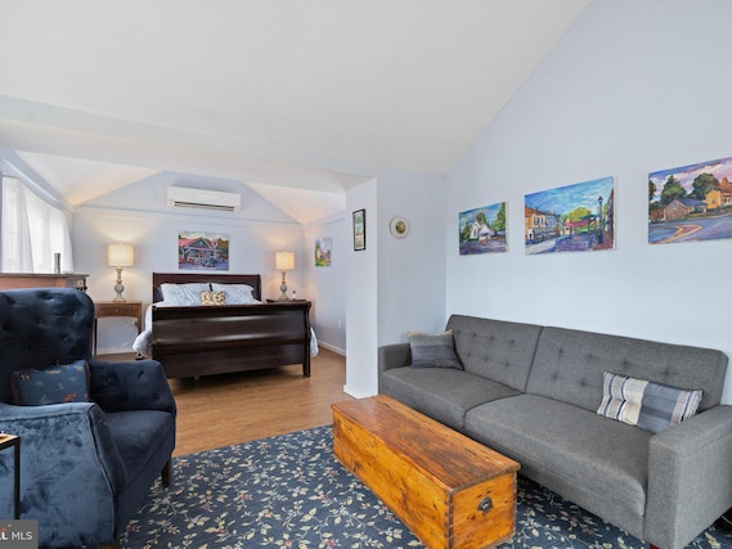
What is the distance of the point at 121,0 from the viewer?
1.89m

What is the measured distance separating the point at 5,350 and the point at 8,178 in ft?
7.24

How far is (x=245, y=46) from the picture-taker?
2238 mm

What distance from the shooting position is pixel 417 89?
2.77 metres

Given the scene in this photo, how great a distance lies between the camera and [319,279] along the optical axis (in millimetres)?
6328

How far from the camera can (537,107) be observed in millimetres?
2844

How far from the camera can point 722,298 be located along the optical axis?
1.93 metres

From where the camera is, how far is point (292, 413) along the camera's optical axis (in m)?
3.18

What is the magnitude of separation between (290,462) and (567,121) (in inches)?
117

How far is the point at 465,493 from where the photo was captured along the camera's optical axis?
4.83 feet

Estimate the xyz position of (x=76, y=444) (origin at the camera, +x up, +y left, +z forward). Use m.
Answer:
(-0.63, 1.07, 1.36)

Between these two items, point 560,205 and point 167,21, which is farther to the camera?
point 560,205

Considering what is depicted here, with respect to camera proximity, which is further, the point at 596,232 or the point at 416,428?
the point at 596,232

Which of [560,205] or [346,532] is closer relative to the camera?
[346,532]

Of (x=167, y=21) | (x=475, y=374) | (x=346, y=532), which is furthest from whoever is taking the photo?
(x=475, y=374)

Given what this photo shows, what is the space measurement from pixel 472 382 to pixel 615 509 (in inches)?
44.7

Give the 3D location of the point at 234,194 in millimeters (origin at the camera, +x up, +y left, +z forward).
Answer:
(1258, 2073, 5837)

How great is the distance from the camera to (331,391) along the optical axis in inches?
150

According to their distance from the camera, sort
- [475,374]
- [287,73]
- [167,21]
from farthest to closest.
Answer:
[475,374]
[287,73]
[167,21]

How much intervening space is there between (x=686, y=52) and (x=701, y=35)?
0.28 feet

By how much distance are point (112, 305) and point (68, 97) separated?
11.4 feet

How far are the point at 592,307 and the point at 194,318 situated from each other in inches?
141

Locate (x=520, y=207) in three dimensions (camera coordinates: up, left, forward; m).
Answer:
(0.53, -1.22, 2.98)
